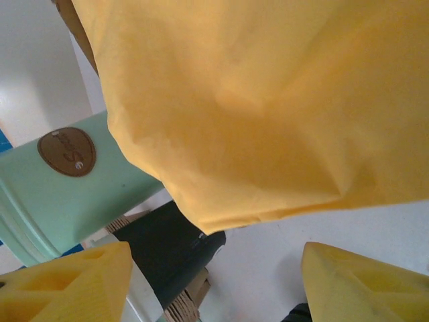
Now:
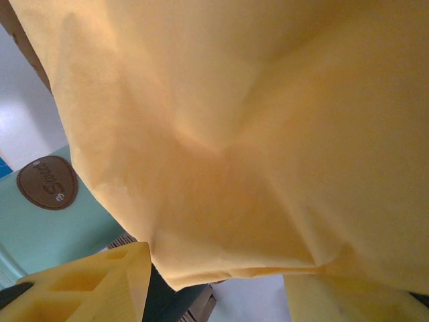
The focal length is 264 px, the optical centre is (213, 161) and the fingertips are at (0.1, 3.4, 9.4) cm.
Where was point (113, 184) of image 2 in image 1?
[156, 138]
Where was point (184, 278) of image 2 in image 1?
[217, 222]
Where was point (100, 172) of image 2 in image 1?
[142, 128]
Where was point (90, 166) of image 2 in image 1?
[133, 123]
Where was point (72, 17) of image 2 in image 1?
out of view
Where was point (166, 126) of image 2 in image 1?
[210, 89]
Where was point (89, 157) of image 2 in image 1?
[132, 115]
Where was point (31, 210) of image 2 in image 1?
[51, 175]
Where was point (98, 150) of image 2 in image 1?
[141, 109]
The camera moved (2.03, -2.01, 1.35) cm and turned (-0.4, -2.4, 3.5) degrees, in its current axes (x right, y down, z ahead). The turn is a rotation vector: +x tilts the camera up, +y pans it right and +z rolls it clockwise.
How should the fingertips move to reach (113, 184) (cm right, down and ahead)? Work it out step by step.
Same point in image 1: (156, 138)
Lens distortion: small
With the camera's turn undone = (156, 138) rotated by (0.4, 2.4, -3.5) degrees = (166, 140)
Shift in x = 166 − 113 = 53 px
Pixels from centre = 166 − 213 = -47 px
Depth = (focal length × move right − pixels from centre × move ahead) ÷ shift = (264 × 2.03 − (-47) × 1.35) ÷ 53 = (535.92 − (-63.45)) ÷ 53 = 599.37 ÷ 53 = 11.3 cm
Right of the camera = (x − centre x) × depth ÷ focal length = (113 − 213) × 11.3 ÷ 264 = -4.3 cm
Down from the camera = (y − centre y) × depth ÷ focal length = (184 − 161) × 11.3 ÷ 264 = 1.0 cm
Offset = (right, down, depth) − fingertips = (-4.3, 1.0, 11.3) − (0.1, 3.4, 9.4) = (-4.4, -2.4, 1.9) cm
Between the fingers? no
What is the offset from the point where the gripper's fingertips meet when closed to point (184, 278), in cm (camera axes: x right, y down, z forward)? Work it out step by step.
Same point in image 1: (217, 222)
Lens distortion: small
With the camera's turn undone = (217, 222) rotated by (0.4, 2.4, -3.5) degrees = (232, 219)
Shift in y = 219 − 278 = -59 px
Pixels from centre = 219 − 161 = 58 px
Depth = (focal length × move down − pixels from centre × move ahead) ÷ shift = (264 × (-2.01) − 58 × 1.35) ÷ (-59) = (-530.64 − 78.3) ÷ (-59) = -608.94 ÷ (-59) = 10.3 cm
Right of the camera = (x − centre x) × depth ÷ focal length = (184 − 213) × 10.3 ÷ 264 = -1.1 cm
Down from the camera = (y − centre y) × depth ÷ focal length = (278 − 161) × 10.3 ÷ 264 = 4.6 cm
Offset = (right, down, depth) − fingertips = (-1.1, 4.6, 10.3) − (0.1, 3.4, 9.4) = (-1.2, 1.2, 0.9) cm
Between the fingers? maybe
